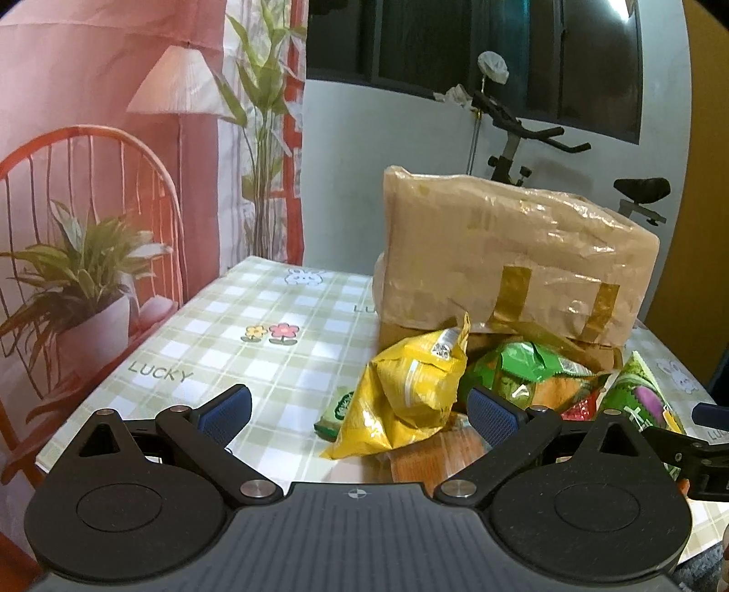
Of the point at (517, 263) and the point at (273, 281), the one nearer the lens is the point at (517, 263).
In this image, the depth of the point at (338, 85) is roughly 112.6 cm.
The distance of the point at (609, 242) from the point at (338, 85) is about 122.6 cm.
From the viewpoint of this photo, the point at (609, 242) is 25.3 cm away.
